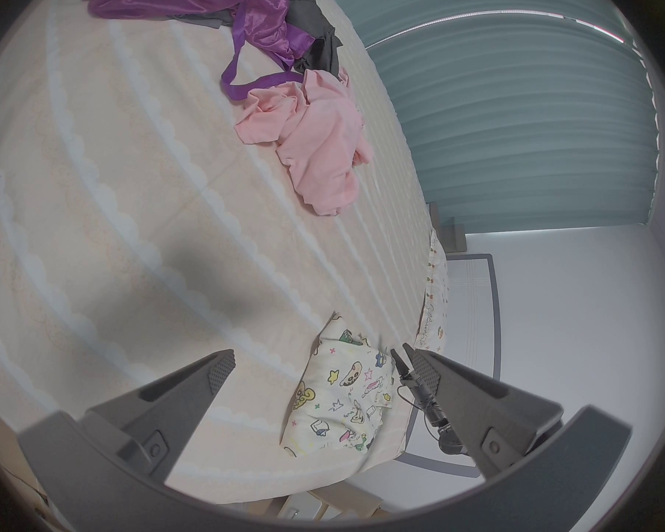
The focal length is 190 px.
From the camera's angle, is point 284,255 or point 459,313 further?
point 459,313

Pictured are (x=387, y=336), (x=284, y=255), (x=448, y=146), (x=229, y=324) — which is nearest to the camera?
(x=229, y=324)

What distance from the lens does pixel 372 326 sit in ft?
1.366

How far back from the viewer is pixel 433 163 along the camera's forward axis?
48.85 inches

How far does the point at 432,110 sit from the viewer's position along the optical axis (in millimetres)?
951

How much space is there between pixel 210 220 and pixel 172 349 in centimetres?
11.9

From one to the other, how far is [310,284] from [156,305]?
0.182 m

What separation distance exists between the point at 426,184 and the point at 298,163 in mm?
1532

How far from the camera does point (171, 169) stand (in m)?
0.121

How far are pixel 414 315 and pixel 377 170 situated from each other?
0.578 metres

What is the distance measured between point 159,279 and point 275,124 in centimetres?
20.1

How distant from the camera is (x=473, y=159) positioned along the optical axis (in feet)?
3.518

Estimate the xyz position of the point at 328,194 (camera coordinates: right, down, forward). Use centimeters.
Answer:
(-0.4, -9.0, 23.1)

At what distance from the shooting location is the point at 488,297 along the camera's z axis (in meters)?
1.099

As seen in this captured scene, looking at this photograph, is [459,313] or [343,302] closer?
[343,302]

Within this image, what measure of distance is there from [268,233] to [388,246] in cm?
38.3

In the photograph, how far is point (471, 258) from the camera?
1351 mm

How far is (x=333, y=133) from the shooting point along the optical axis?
203 millimetres

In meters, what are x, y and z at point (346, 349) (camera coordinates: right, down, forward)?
(0.022, 0.124, 0.271)

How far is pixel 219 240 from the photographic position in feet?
0.534

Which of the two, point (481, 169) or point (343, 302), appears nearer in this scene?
point (343, 302)

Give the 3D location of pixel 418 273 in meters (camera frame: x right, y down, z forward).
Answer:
(0.399, 0.033, 0.843)

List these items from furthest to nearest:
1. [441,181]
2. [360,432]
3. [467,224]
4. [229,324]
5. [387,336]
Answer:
[467,224] → [441,181] → [387,336] → [360,432] → [229,324]
